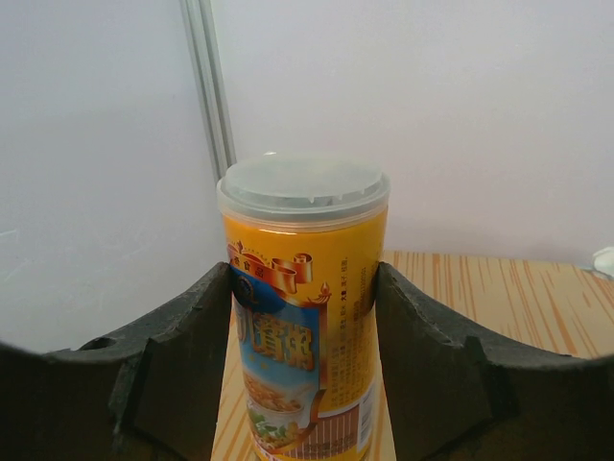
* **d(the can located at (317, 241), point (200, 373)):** 49 mm.
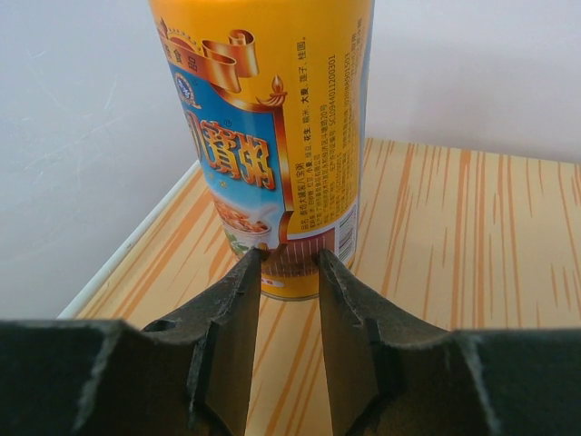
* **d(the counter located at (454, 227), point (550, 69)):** 198 mm.
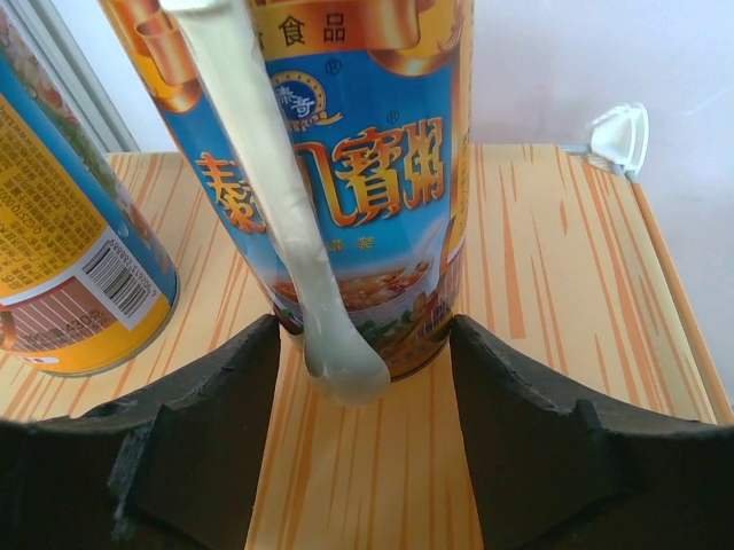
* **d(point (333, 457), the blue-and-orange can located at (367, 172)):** 94 mm.
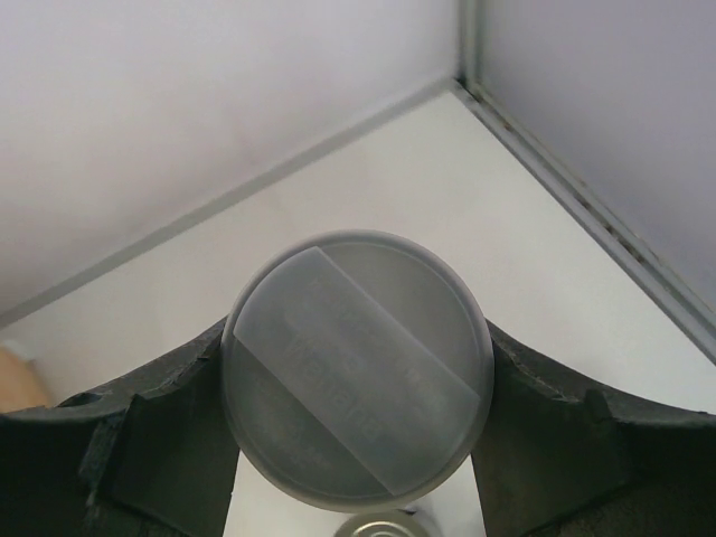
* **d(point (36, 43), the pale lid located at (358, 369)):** 432 mm.
